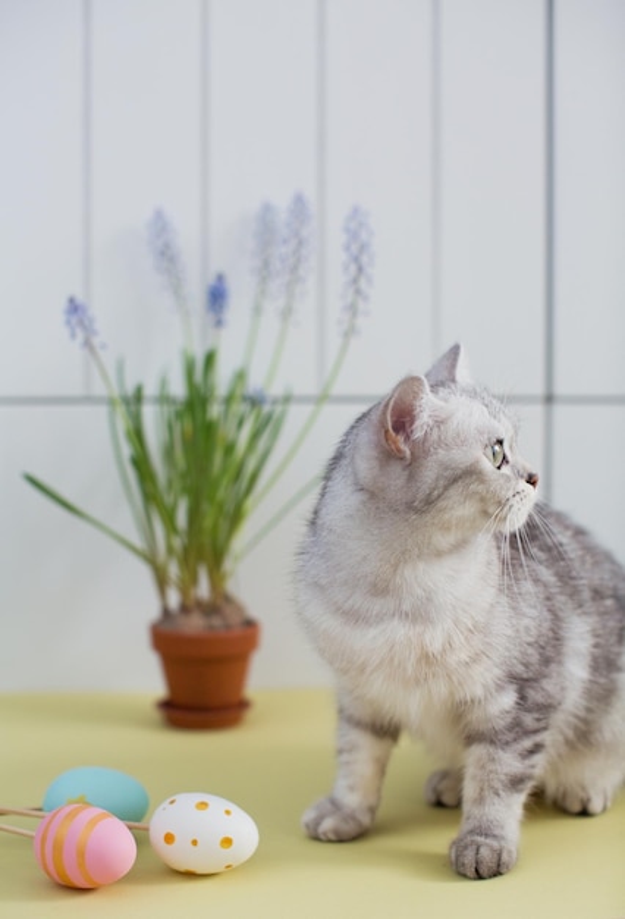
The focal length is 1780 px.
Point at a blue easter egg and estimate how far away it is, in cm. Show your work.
Position in the image: (99, 792)
Edges: (50, 786), (148, 799)
Size in pixels = √((148 − 50)² + (799 − 786)²) = 99 px
Physical size ≈ 5.4 cm
Distance from the camera = focal length × physical size ÷ size in pixels = 1780 × 5.4 ÷ 99 = 97.1 cm
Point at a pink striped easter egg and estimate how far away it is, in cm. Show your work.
Position in the image: (84, 846)
Edges: (34, 838), (135, 856)
Size in pixels = √((135 − 34)² + (856 − 838)²) = 103 px
Physical size ≈ 5.1 cm
Distance from the camera = focal length × physical size ÷ size in pixels = 1780 × 5.1 ÷ 103 = 88.1 cm
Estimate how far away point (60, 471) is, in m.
1.291
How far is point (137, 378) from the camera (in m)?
1.293
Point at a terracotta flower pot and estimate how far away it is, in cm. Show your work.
Position in the image: (204, 674)
Edges: (198, 727), (210, 630)
Size in pixels = √((210 − 198)² + (727 − 630)²) = 98 px
Physical size ≈ 6.7 cm
Distance from the camera = focal length × physical size ÷ size in pixels = 1780 × 6.7 ÷ 98 = 121.7 cm
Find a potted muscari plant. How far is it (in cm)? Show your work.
Position in the image: (210, 460)
Edges: (166, 715), (263, 209)
Size in pixels = √((263 − 166)² + (715 − 209)²) = 515 px
Physical size ≈ 35.8 cm
Distance from the camera = focal length × physical size ÷ size in pixels = 1780 × 35.8 ÷ 515 = 123.7 cm
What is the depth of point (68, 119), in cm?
127.4
